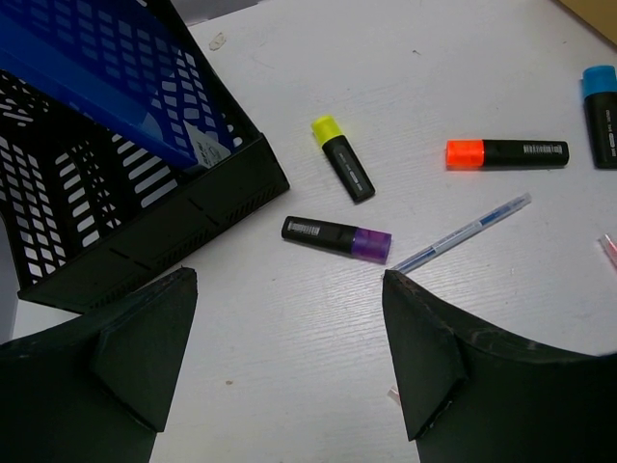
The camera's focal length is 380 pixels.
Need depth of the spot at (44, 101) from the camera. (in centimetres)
About 45.5 centimetres.

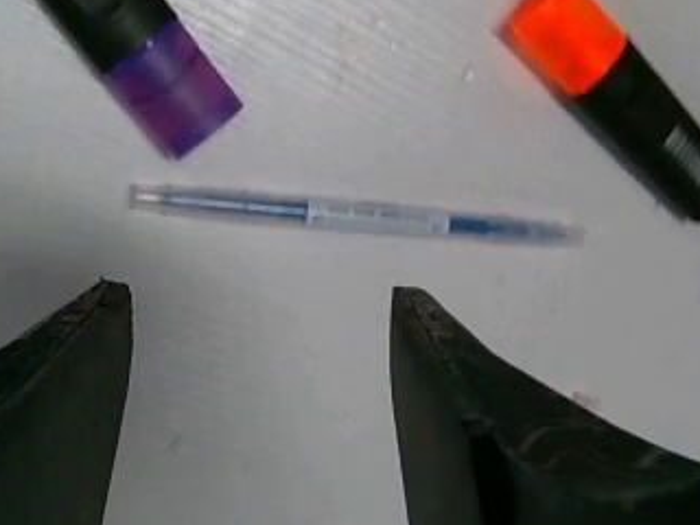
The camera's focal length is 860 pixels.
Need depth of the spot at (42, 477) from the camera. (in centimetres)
About 9.7 centimetres.

